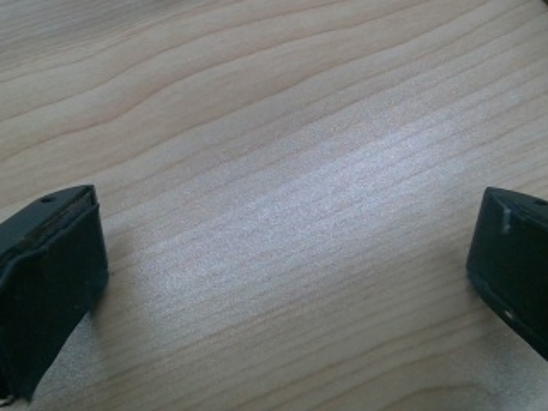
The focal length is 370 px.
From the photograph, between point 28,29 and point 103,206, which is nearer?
point 103,206

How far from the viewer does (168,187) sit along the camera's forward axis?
105 millimetres

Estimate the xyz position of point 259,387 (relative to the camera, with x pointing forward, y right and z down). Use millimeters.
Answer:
(87, -3, 43)

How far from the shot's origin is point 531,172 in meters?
0.113

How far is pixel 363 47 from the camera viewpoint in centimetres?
12.9

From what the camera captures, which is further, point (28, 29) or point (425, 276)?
point (28, 29)

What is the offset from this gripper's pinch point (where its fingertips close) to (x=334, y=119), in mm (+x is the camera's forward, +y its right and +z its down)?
(3, 12, -35)

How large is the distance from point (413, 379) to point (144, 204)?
0.082m

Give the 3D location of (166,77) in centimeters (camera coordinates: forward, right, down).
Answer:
(12.0, -3.5, -4.1)

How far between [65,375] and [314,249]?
6.8 cm

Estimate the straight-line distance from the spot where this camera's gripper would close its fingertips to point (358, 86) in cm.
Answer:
5.2

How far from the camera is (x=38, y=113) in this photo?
112 millimetres

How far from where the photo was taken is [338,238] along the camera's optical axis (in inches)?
4.00

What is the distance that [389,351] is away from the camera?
91mm

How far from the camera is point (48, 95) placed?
0.377 ft

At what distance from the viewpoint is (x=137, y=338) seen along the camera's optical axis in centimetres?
8.9

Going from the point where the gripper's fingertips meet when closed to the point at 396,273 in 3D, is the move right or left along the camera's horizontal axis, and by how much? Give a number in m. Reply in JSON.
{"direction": "right", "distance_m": 0.026}

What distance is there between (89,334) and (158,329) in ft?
0.055

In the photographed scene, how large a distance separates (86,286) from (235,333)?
3.6cm

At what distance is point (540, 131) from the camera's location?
11.8 centimetres

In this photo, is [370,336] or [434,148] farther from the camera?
[434,148]

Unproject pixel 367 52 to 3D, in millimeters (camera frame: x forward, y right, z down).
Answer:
(128, 32, -52)

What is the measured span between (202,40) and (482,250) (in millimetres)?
106

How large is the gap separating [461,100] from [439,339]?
7.6 centimetres

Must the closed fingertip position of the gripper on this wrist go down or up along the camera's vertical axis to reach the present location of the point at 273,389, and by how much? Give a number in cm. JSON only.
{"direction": "down", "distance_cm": 3.6}
